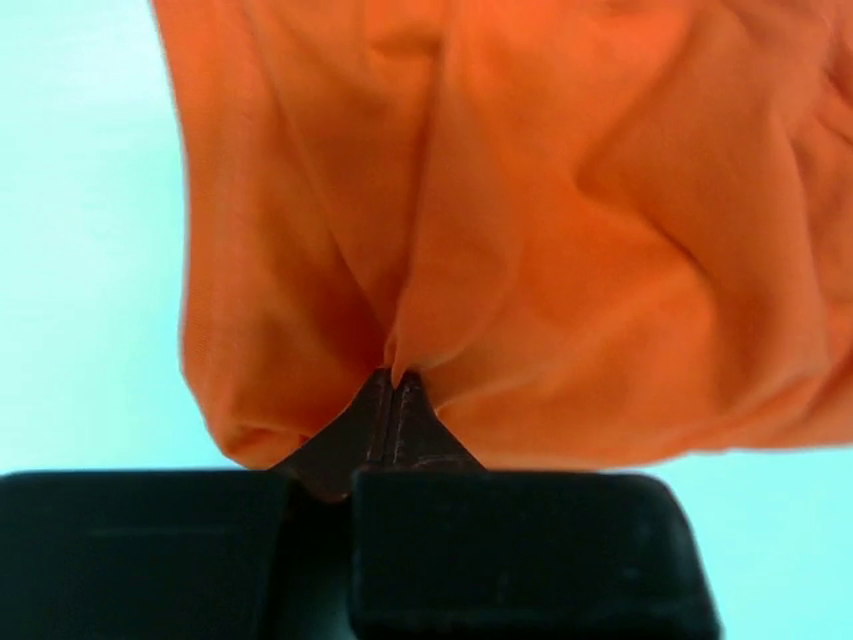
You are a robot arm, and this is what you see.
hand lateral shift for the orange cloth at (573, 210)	5.3cm to the right
